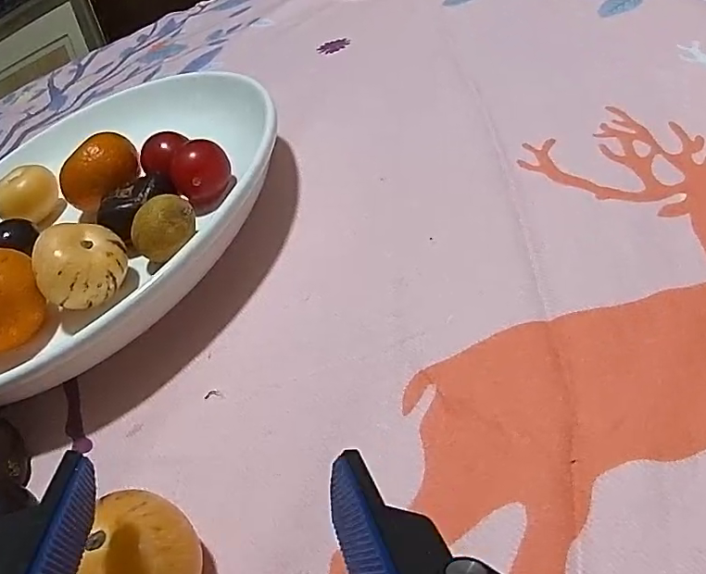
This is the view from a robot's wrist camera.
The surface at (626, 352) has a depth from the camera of 156 mm.
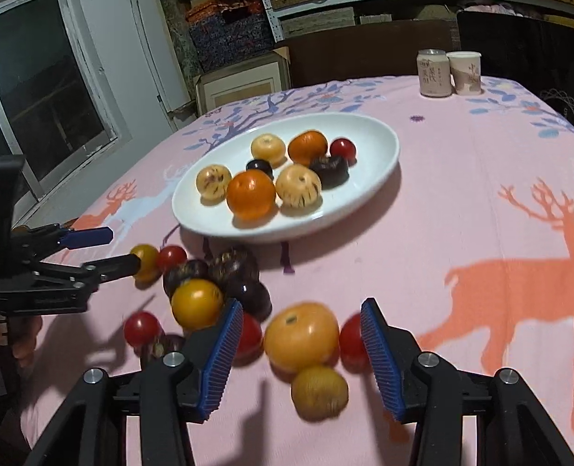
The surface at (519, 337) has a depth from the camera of 119 mm.
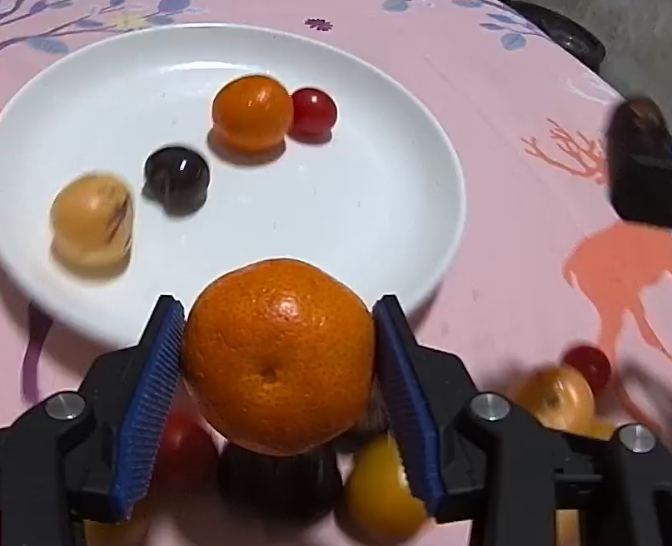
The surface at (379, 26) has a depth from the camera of 455 mm.
